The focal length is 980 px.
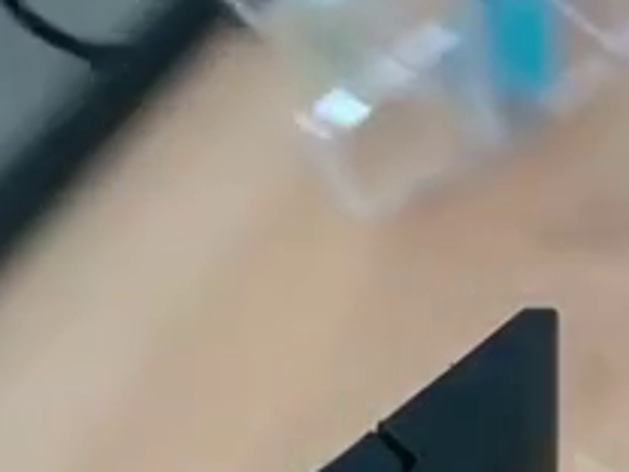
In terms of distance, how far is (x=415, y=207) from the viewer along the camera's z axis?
356 mm

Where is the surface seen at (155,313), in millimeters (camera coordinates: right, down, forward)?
(-50, 25, 358)

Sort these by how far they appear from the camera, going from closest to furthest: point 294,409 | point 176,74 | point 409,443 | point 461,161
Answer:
point 409,443, point 294,409, point 461,161, point 176,74

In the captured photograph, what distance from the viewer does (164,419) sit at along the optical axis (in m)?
0.336

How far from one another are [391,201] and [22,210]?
0.418ft

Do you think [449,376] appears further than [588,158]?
No

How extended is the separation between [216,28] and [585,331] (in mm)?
202

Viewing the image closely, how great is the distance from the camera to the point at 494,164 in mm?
358

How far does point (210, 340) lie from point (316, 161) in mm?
76

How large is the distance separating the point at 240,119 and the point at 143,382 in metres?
0.108

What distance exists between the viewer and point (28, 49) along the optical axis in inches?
65.42

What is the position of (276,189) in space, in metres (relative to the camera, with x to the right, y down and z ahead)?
(-0.012, -0.017, 0.374)

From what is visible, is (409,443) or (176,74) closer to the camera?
(409,443)

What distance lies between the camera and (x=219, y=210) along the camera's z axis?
0.375 m

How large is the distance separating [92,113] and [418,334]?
0.150 m

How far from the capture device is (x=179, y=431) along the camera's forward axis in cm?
33.3

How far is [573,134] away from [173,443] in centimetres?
17.2

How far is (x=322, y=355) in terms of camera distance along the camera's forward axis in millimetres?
335

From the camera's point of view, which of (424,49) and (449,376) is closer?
(449,376)

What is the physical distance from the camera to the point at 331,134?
38.2 centimetres

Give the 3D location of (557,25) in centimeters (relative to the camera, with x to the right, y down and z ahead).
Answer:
(9.8, -8.6, 38.7)

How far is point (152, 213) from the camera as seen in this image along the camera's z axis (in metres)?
0.380

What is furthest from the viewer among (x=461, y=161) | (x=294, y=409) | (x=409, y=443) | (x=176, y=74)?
(x=176, y=74)
